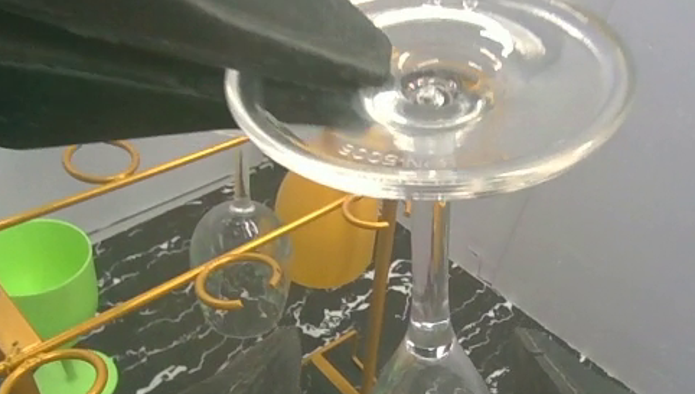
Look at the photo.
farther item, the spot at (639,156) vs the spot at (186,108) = spot at (639,156)
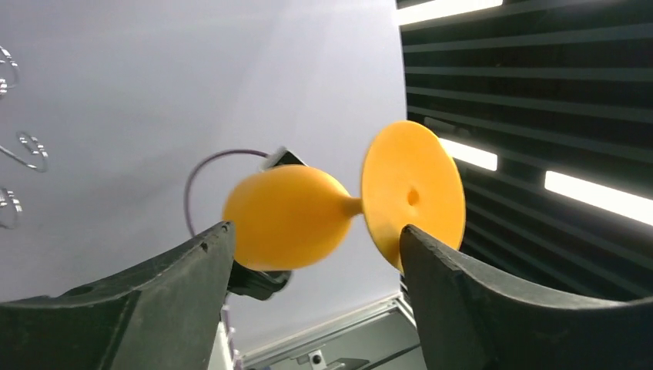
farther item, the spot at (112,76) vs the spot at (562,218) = spot at (562,218)
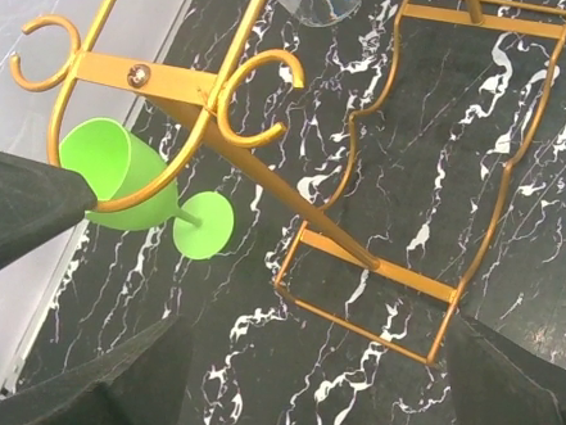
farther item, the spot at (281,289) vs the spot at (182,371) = spot at (281,289)
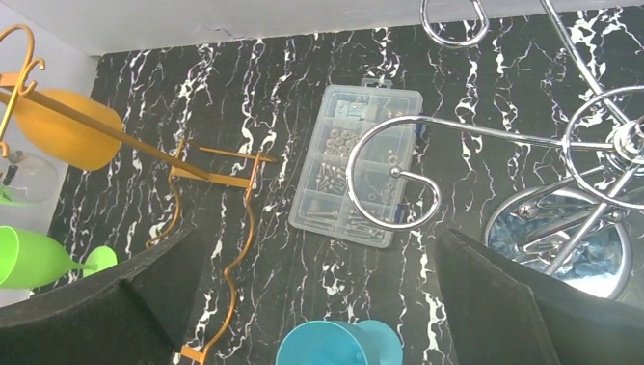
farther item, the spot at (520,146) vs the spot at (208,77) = spot at (208,77)
